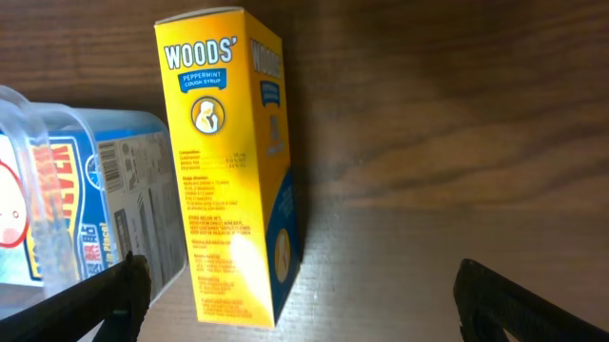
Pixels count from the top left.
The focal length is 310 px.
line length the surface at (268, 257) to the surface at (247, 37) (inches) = 3.8
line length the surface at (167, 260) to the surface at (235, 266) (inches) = 2.6
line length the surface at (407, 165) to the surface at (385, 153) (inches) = 0.6
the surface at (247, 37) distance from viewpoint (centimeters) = 12.6
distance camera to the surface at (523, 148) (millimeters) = 166
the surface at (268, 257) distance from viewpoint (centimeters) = 14.2
